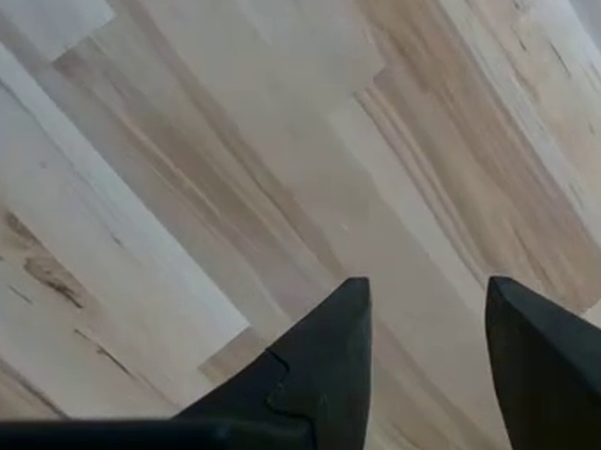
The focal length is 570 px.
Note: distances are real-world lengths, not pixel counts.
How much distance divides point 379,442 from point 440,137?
0.524 feet

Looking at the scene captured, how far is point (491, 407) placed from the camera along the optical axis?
0.298m

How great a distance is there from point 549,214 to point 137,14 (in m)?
0.219

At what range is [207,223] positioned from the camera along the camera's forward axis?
27.1 centimetres

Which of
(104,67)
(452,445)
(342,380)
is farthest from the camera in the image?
(452,445)

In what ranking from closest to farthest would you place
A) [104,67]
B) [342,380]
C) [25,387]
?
[342,380] → [104,67] → [25,387]

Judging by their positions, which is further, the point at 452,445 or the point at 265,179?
the point at 452,445

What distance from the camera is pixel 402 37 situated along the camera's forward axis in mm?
263

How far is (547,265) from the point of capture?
0.287 meters

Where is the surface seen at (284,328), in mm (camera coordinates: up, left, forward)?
(-50, 6, 282)

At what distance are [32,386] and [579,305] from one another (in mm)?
272

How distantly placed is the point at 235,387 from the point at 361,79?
219 millimetres

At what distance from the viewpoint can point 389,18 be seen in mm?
261

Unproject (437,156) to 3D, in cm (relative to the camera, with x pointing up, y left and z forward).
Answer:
(3.4, -6.8, 27.3)

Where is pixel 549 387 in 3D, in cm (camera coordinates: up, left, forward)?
(-2.2, -3.3, 7.3)

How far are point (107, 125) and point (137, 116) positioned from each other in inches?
0.51

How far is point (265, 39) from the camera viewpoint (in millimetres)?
259

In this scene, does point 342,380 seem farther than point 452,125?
No

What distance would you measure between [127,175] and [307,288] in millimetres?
97

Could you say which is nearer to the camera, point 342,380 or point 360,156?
point 342,380

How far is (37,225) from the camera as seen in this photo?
265 millimetres

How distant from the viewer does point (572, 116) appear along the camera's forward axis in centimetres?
27.5

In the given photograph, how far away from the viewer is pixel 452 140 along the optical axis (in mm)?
273
